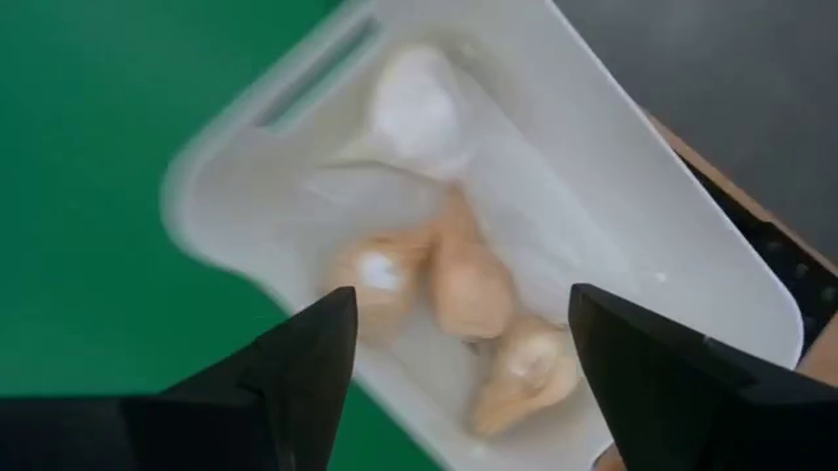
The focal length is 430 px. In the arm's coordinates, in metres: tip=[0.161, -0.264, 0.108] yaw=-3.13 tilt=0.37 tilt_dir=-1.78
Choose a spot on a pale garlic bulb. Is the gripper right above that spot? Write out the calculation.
Pale garlic bulb: at (507, 403)
Going straight down, the gripper lands at: (421, 274)
Gap right in the image ≈ 0.042 m
Gap up in the image ≈ -0.062 m
Image right, in the arm's axes = (cos(yaw), sin(yaw)) = (cos(-3.13), sin(-3.13)) = (-1.000, -0.012)
Image up, in the arm's axes = (-sin(yaw), cos(yaw)) = (0.012, -1.000)
Move = gap right × image right + gap up × image up = 0.042 × (-1.000, -0.012) + (-0.062) × (0.012, -1.000) = (-0.043, 0.061) m
New position = tip + move = (0.161, -0.264) + (-0.043, 0.061) = (0.118, -0.203) m
Distance to move = √((-0.043)² + 0.061²) = 0.075 m
Lined up (within 0.02 m)? 0.075 ≥ 0.02, so no
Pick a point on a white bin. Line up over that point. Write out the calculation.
White bin: at (278, 138)
Going straight down, the gripper lands at: (421, 274)
Gap right in the image ≈ -0.072 m
Gap up in the image ≈ 0.069 m
Image right, in the arm's axes = (cos(yaw), sin(yaw)) = (cos(-3.13), sin(-3.13)) = (-1.000, -0.012)
Image up, in the arm's axes = (-sin(yaw), cos(yaw)) = (0.012, -1.000)
Move = gap right × image right + gap up × image up = -0.072 × (-1.000, -0.012) + 0.069 × (0.012, -1.000) = (0.073, -0.068) m
New position = tip + move = (0.161, -0.264) + (0.073, -0.068) = (0.234, -0.332) m
Distance to move = √(0.073² + (-0.068)²) = 0.100 m
Lined up before the move (within 0.02 m)? 0.100 ≥ 0.02, so no
